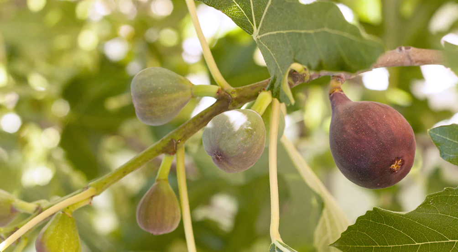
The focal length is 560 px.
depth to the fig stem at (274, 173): 0.296 meters
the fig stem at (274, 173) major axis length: 0.075 meters
